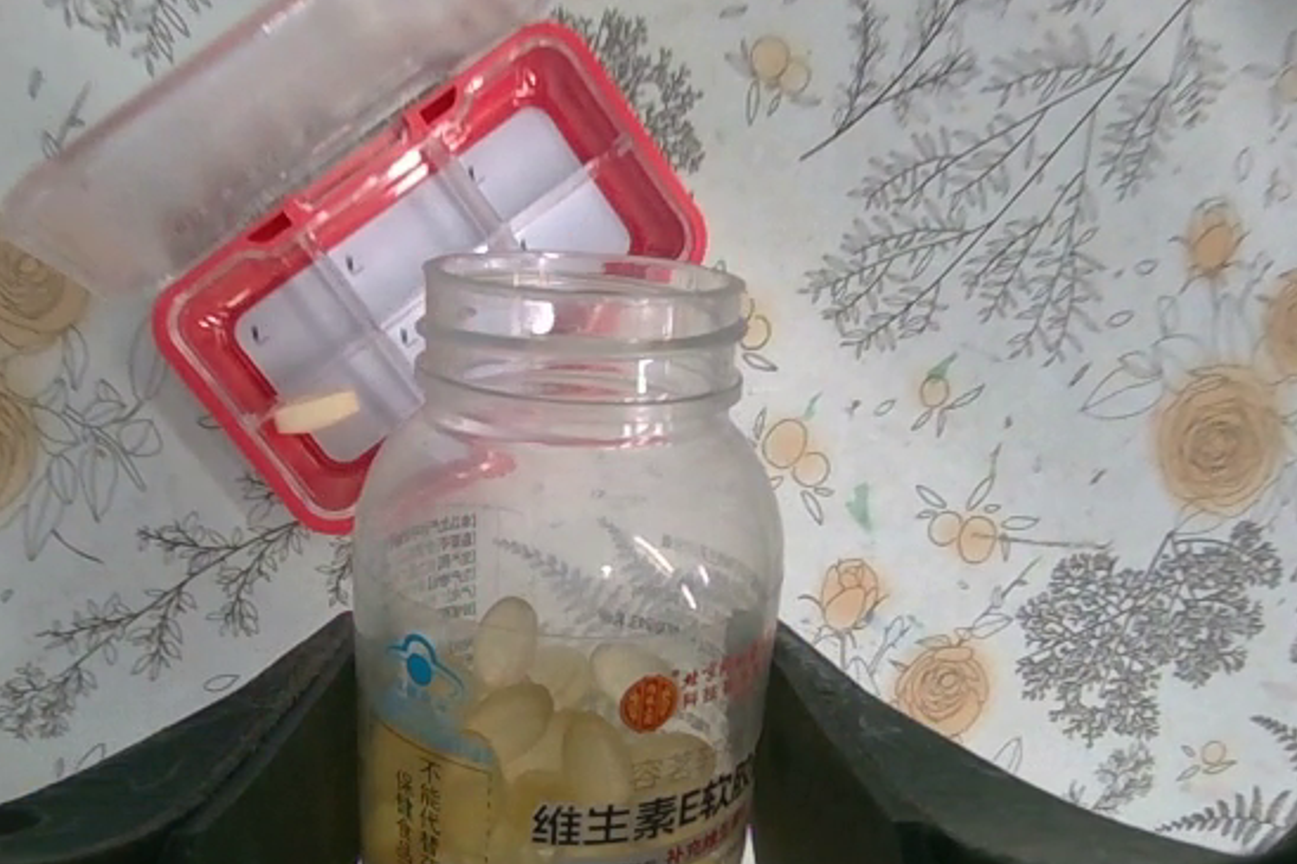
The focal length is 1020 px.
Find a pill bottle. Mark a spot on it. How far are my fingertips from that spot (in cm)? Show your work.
Where the fingertips would meet: pixel (557, 636), depth: about 14.9 cm
Pill bottle: pixel (571, 531), depth: about 9.7 cm
Forward = object depth - fingertip depth = 9.7 - 14.9 = -5.2 cm
Right of the fingertips: about 0.2 cm
Down from the fingertips: about -1.6 cm
Straight-line distance = sqrt(forward^2 + right^2 + down^2) = sqrt((-5.2)^2 + 0.2^2 + (-1.6)^2) = 5.4 cm
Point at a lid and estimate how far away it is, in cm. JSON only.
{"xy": [263, 107], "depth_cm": 22.9}
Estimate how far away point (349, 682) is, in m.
0.120
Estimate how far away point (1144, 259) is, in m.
0.273
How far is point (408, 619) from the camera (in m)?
0.104
